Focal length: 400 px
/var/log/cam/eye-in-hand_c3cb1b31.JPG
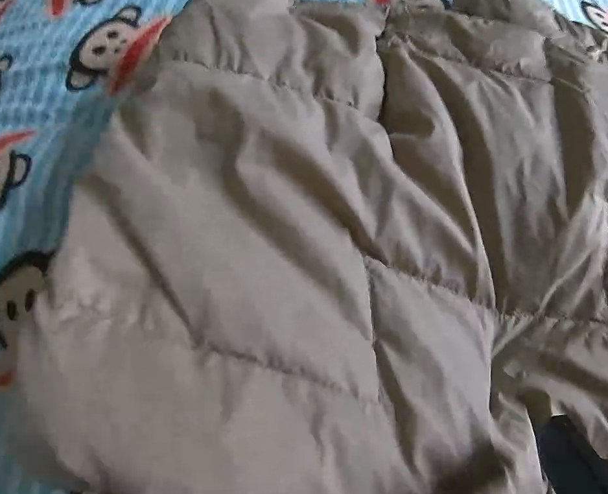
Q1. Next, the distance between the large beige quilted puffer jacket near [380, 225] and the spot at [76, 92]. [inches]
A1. about 8.8 inches

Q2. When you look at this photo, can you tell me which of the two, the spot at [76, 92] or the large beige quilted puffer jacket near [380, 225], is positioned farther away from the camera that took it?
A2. the spot at [76, 92]

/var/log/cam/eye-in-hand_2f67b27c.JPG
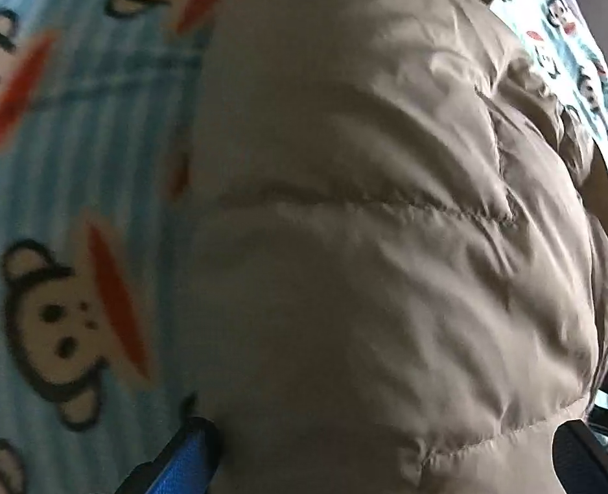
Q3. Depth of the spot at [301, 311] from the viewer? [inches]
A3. about 3.8 inches

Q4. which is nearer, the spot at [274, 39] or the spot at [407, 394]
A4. the spot at [407, 394]

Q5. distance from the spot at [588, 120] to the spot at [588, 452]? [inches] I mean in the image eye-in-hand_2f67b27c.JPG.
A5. about 20.5 inches

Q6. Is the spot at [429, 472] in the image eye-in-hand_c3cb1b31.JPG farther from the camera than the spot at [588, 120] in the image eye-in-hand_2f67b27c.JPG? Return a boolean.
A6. false

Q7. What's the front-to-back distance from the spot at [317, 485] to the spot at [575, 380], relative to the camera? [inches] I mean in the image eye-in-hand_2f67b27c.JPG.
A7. about 1.2 inches

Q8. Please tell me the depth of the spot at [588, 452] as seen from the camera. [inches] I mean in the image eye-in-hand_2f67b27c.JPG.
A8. about 2.6 inches

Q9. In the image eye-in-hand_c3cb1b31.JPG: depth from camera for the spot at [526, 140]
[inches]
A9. about 5.7 inches

